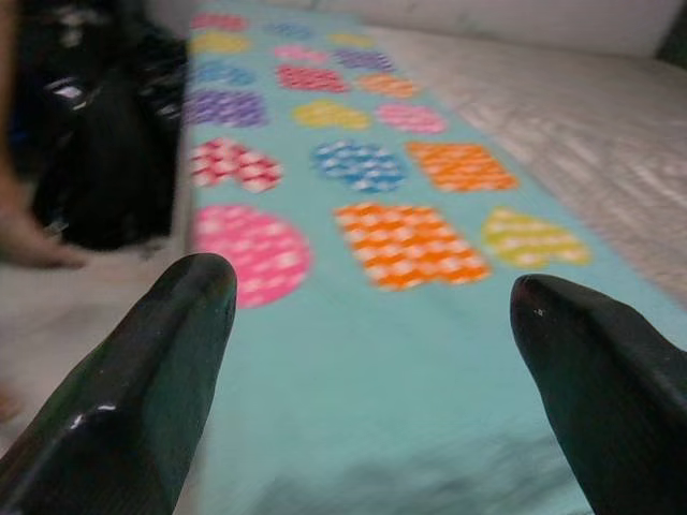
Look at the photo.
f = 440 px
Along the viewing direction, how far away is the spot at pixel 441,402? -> Close to 0.321 meters.
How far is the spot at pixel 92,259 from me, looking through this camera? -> That's 0.941 meters.
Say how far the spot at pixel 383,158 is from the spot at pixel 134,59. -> 0.590 meters or so.
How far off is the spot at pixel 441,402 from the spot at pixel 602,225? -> roughly 0.416 meters
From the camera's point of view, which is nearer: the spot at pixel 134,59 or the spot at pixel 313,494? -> Should be the spot at pixel 313,494.
